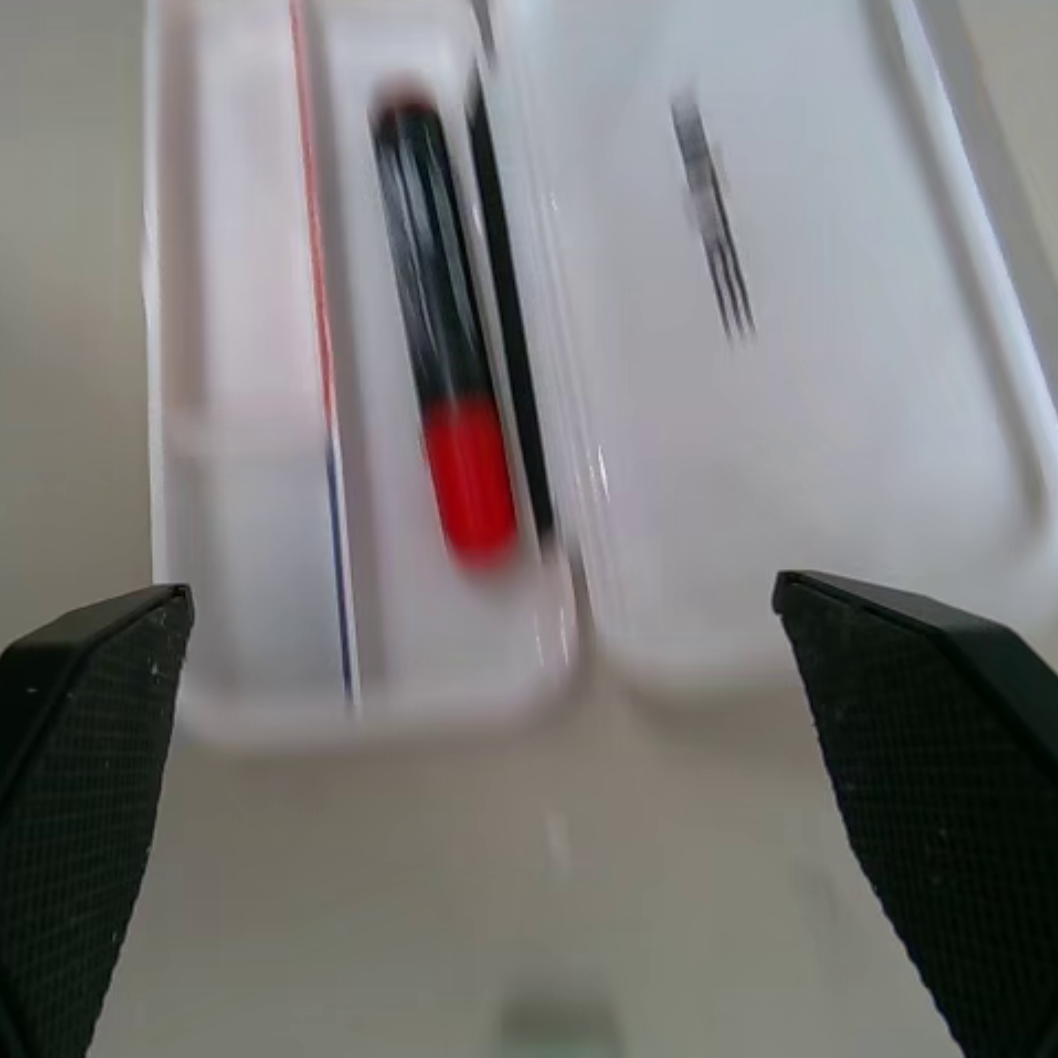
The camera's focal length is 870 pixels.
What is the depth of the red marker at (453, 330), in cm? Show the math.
True size ≈ 1.7 cm
Edge pixels: (408, 338), (480, 326)
Size in pixels = √((480 - 408)² + (338 - 326)²) = 73 px
Distance from the camera = focal length × true size / size in pixels = 870 × 1.7 / 73 = 20.3 cm
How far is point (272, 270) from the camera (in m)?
0.216
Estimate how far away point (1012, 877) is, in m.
0.064
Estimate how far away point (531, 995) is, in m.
0.159
